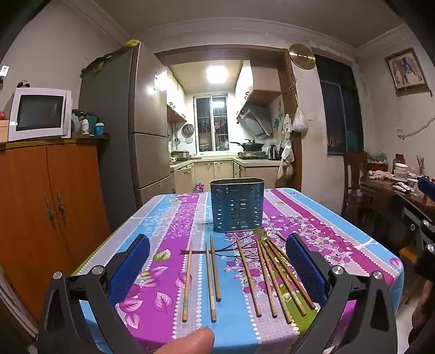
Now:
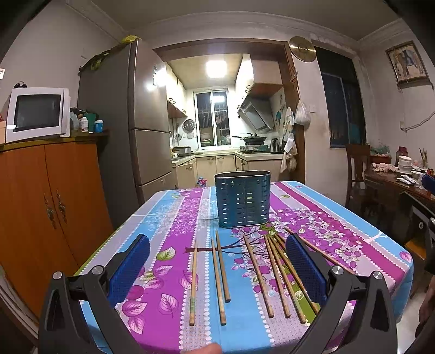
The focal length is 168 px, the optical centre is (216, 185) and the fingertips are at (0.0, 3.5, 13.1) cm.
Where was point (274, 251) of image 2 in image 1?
[265, 255]
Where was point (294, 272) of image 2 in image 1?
[286, 274]
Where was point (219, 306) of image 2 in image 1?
[211, 304]
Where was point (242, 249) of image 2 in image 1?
[234, 253]
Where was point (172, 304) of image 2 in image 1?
[166, 302]
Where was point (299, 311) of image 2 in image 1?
[285, 312]
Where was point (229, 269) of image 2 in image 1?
[221, 271]
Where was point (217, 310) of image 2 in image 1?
[208, 308]
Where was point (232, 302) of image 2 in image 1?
[223, 302]
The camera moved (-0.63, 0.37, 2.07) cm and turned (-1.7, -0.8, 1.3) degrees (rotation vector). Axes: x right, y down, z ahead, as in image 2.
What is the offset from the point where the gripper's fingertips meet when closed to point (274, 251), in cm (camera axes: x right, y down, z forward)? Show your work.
Match in image 1: (265, 255)
Lens distortion: too large to triangulate
Estimated depth ~ 32.1 cm
Right of the camera ~ 12.2 cm
Down from the camera ~ 13.9 cm
Offset = (right, down, depth) - fingertips = (12.2, 13.9, 32.1) - (0.0, 3.5, 13.1) = (12.2, 10.4, 19.0) cm
Between the fingers? no
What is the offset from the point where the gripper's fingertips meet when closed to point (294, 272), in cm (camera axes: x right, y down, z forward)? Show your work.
Match in image 1: (286, 274)
Lens distortion: too large to triangulate
Estimated depth ~ 24.7 cm
Right of the camera ~ 14.0 cm
Down from the camera ~ 15.5 cm
Offset = (right, down, depth) - fingertips = (14.0, 15.5, 24.7) - (0.0, 3.5, 13.1) = (14.0, 12.0, 11.6) cm
Between the fingers? no
